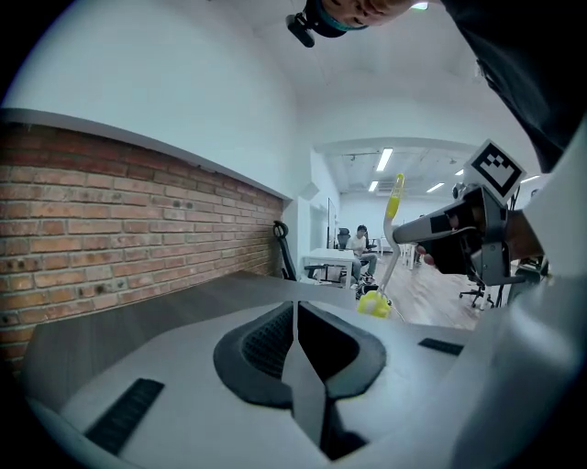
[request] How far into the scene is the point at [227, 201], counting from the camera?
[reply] I'd say 86.9 centimetres.
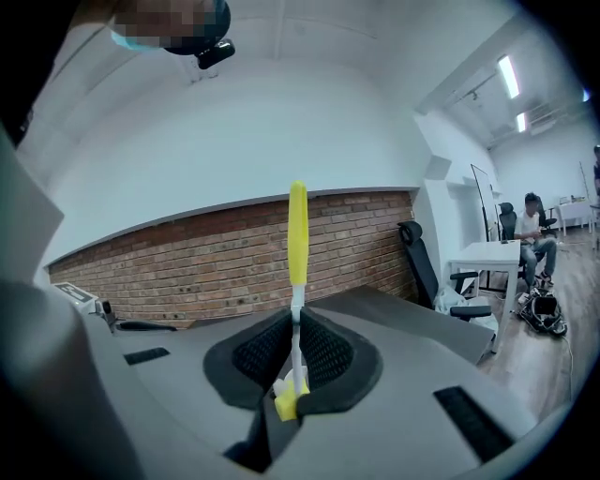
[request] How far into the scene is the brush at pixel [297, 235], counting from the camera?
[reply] I'd say 11.0 centimetres.
